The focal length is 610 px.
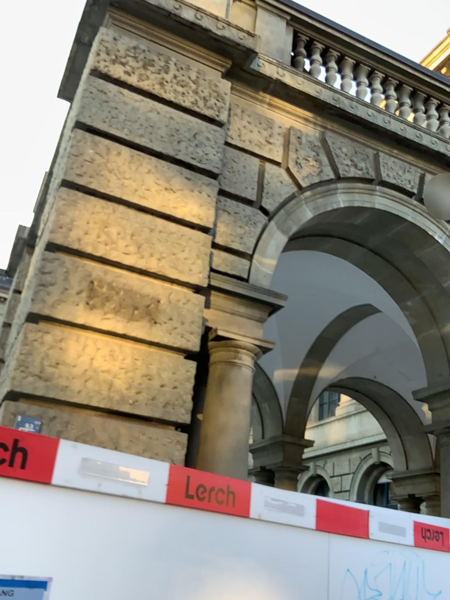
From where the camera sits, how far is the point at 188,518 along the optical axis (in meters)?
2.41

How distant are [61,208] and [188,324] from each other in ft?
3.91

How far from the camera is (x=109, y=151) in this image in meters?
4.52

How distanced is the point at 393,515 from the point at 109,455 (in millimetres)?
1963

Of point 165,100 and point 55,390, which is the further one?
point 165,100

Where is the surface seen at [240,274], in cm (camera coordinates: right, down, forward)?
(12, -21, 490)

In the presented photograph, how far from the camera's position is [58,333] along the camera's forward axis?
390 centimetres

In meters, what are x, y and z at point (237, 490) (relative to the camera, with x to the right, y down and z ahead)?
(0.05, 0.83, 2.65)

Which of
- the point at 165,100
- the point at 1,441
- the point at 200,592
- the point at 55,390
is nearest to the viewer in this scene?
the point at 1,441

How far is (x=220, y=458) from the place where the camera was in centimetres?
430

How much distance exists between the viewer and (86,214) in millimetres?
4262

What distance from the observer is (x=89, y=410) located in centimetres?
375

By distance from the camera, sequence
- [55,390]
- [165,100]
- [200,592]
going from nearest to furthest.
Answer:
[200,592], [55,390], [165,100]

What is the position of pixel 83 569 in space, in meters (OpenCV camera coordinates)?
(-0.47, 0.90, 2.02)

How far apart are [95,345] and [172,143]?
5.85 ft

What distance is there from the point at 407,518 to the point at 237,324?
1893 millimetres

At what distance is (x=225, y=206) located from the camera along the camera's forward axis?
4958 mm

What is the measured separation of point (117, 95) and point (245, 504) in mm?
3334

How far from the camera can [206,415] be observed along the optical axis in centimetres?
436

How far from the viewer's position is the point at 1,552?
6.01 feet

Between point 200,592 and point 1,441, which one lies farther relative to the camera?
point 200,592

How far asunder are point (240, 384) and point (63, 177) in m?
1.98

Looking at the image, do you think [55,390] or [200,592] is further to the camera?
[55,390]
